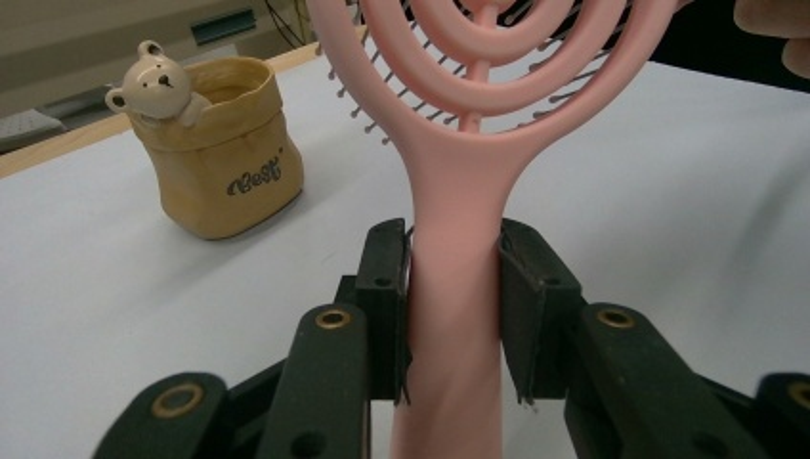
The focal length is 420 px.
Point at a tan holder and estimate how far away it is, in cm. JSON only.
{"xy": [228, 167], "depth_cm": 21.7}
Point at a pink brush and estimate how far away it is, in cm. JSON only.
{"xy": [465, 161], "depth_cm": 8.4}
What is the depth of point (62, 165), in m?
0.315
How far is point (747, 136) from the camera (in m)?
0.287
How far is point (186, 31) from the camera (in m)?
1.275
